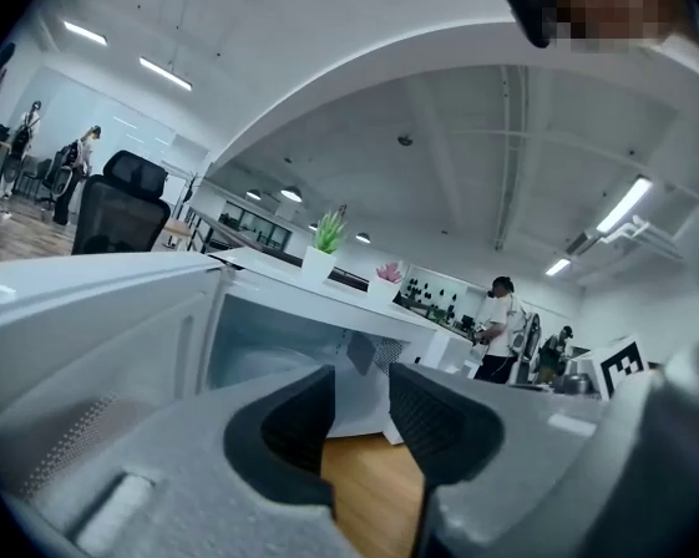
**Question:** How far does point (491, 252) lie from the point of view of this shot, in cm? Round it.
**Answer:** 401 cm

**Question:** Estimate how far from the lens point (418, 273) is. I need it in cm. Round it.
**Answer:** 455 cm

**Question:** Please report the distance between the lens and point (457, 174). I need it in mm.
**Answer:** 2613 mm

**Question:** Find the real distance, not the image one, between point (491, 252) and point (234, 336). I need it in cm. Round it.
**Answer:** 535 cm

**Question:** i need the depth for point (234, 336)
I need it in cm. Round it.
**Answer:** 39 cm

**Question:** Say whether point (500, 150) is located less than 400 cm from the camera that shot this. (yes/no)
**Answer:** yes

